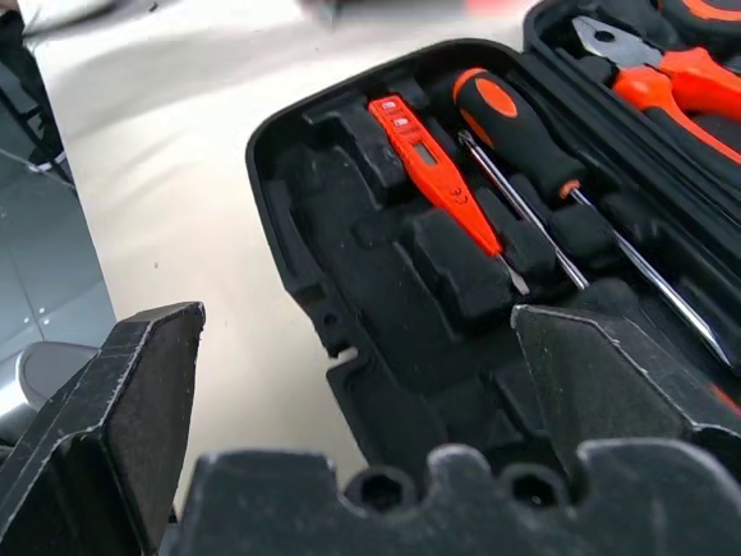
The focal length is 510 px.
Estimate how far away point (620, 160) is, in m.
0.200
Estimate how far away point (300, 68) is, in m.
0.304
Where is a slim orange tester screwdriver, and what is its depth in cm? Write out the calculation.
Location: (441, 179)
Endpoints: (438, 206), (467, 184)
Size in the image = √((467 - 438)² + (206 - 184)²) = 36 px
Real size ≈ 1.6 cm
Distance from the camera = focal length × real size / size in the image = 510 × 1.6 / 36 = 22.7 cm
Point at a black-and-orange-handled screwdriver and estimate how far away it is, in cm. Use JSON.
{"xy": [524, 134], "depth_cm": 21.9}
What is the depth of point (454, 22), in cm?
29.5
